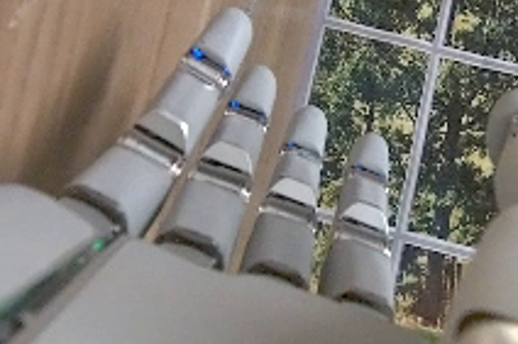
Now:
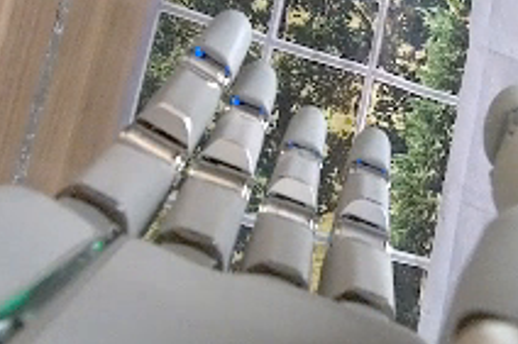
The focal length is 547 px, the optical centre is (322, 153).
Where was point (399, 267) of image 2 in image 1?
out of view
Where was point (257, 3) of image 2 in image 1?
[423, 11]
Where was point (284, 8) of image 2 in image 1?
[451, 14]
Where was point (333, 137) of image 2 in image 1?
hidden
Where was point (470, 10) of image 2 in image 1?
out of view
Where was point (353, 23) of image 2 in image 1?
out of view
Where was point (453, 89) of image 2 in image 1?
out of view
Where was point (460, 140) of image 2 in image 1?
out of view
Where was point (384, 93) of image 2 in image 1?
out of view
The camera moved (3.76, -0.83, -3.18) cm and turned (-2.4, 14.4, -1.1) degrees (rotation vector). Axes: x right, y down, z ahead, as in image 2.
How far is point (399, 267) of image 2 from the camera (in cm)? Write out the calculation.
In image 1: out of view, so can't triangulate
Estimated depth ~ 67.8 cm
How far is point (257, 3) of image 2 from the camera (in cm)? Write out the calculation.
In image 1: (423, 11)
Lens distortion: small, but non-square pixels can throw off triangulation
Estimated depth ~ 65.6 cm
